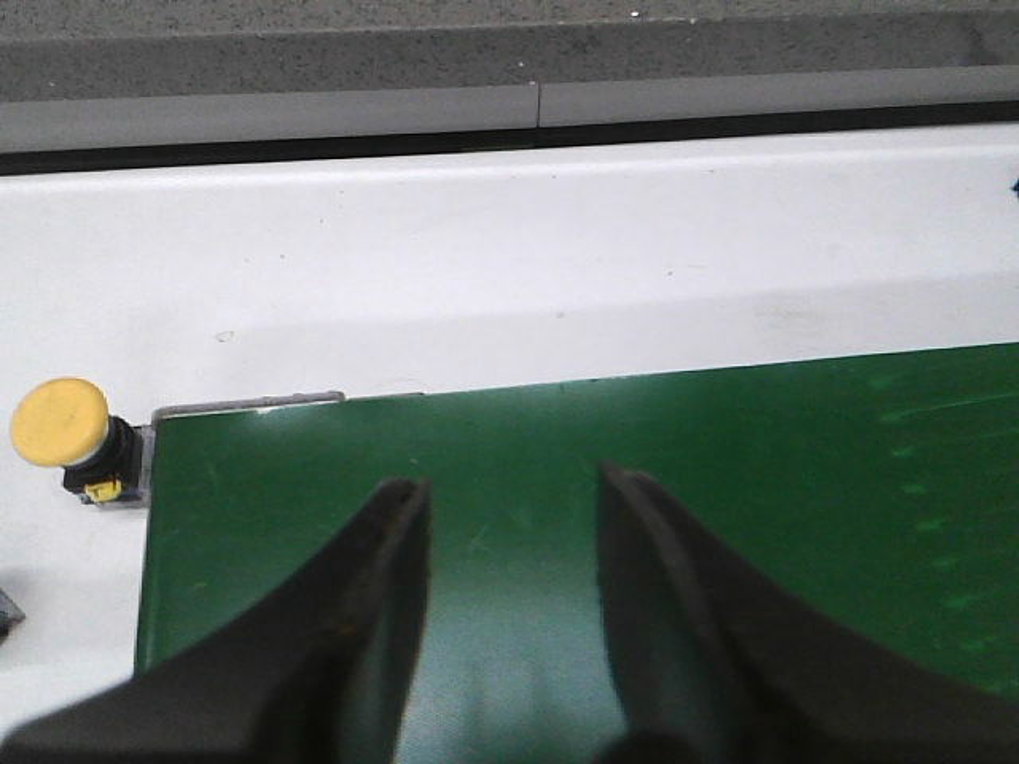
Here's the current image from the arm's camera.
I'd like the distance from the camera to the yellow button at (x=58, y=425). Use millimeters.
320
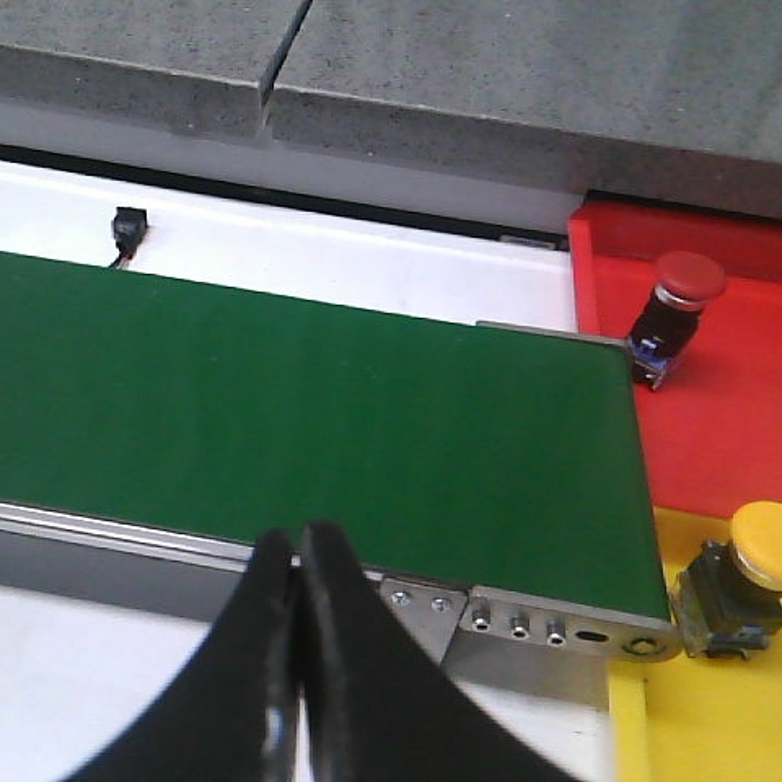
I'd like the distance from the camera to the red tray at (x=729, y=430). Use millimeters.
460
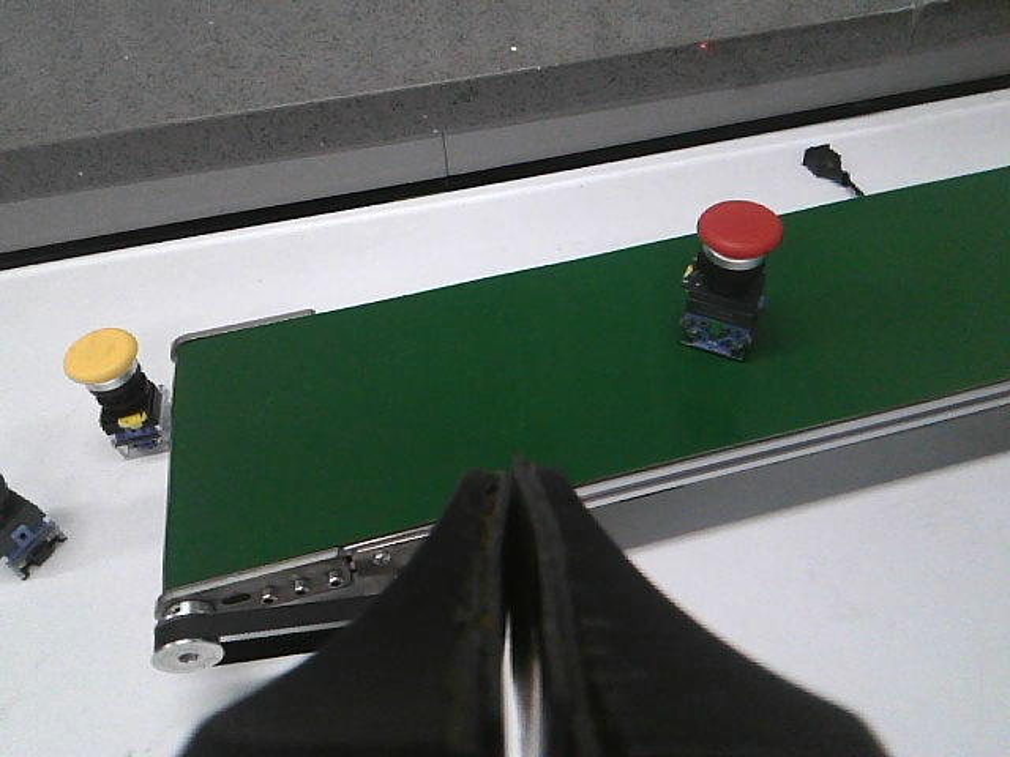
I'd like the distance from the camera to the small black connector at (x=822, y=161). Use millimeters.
608
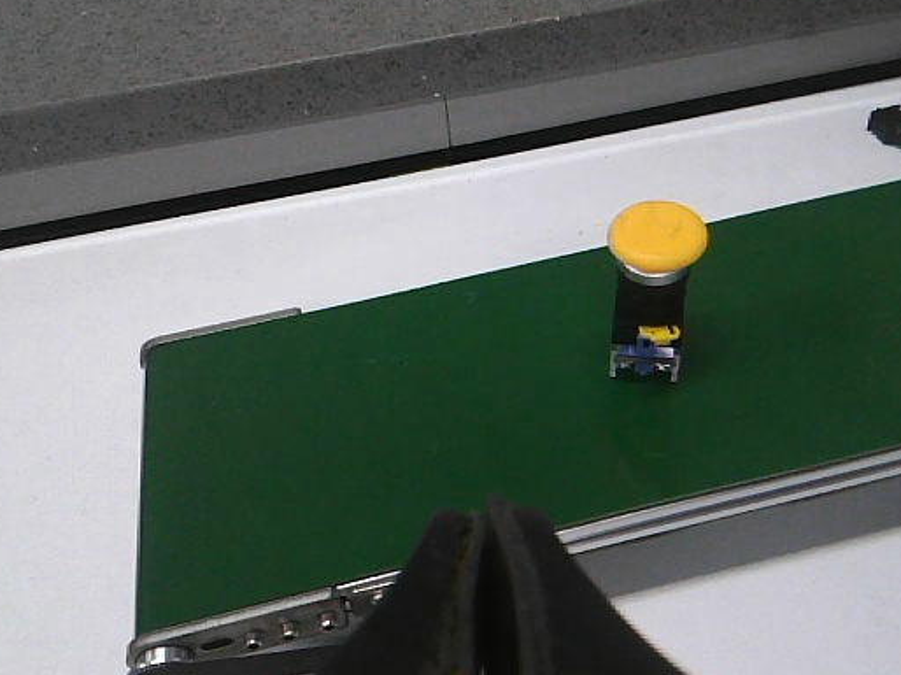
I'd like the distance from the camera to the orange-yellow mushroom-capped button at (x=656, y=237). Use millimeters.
326
